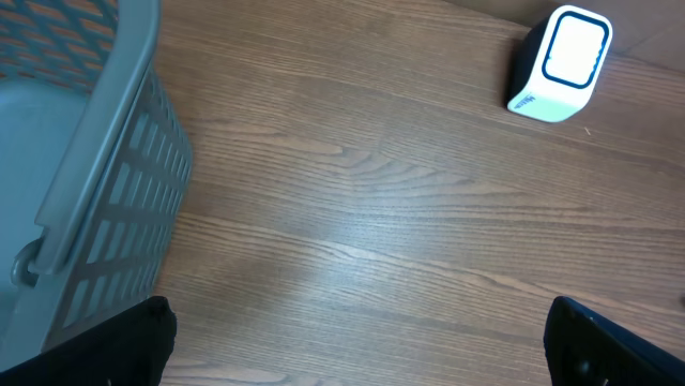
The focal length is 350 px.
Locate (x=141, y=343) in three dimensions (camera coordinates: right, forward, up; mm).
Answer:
(-49, 83, -36)

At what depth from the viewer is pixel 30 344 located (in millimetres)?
155

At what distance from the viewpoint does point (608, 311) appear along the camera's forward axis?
0.480 metres

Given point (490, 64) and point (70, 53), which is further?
point (490, 64)

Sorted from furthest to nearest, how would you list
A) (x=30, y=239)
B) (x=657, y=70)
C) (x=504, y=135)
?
(x=657, y=70) > (x=504, y=135) > (x=30, y=239)

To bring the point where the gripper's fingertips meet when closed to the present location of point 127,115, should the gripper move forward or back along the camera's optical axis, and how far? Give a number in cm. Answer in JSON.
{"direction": "forward", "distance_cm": 7.2}

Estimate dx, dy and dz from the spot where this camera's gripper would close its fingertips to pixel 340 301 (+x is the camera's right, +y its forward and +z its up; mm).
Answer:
(-3, 334, -99)

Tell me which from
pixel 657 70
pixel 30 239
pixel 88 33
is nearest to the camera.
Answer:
pixel 88 33

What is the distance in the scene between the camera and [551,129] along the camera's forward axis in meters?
0.506

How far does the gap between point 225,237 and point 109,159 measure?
0.264m

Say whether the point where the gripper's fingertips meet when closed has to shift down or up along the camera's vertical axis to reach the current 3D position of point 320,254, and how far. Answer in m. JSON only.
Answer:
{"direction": "down", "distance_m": 0.041}

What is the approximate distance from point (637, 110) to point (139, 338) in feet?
2.275

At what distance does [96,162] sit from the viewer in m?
0.160

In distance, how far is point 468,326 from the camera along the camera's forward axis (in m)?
0.449

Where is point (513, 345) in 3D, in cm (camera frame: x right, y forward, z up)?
(22.2, 45.4, -19.9)

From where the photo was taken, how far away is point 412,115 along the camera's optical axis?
1.566 feet

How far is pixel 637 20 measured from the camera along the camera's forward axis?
0.480 metres

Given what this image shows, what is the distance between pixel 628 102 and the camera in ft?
1.744

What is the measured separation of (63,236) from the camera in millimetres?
154

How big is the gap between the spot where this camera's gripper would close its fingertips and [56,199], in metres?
0.146

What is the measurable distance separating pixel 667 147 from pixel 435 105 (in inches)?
14.91

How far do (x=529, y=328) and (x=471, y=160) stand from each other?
16.56 inches

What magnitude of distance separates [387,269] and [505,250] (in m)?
0.167

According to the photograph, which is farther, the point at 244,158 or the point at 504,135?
the point at 504,135

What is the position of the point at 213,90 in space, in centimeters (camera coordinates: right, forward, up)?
(-16.7, 44.3, 13.2)

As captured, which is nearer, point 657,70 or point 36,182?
point 36,182

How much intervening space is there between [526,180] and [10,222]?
2.064 feet
